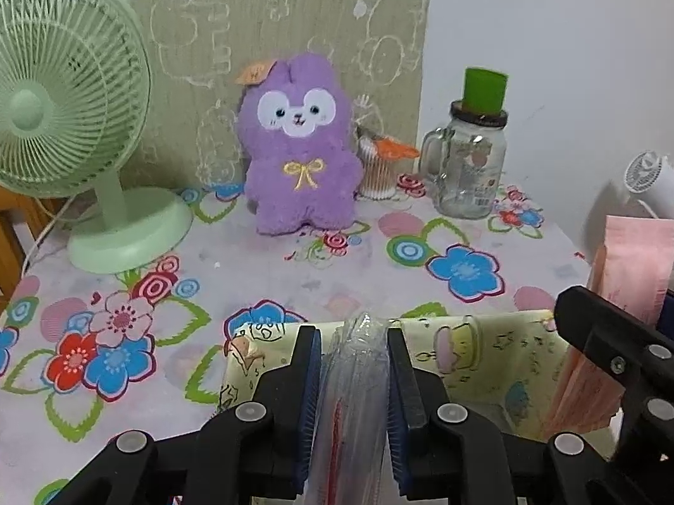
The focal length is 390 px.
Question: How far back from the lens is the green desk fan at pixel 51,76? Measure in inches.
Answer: 9 in.

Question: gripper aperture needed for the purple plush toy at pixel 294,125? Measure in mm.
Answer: 120 mm.

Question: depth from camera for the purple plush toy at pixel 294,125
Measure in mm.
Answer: 413 mm.

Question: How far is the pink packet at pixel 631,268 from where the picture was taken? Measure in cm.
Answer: 10 cm.

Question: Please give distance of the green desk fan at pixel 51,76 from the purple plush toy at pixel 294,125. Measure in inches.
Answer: 10 in.

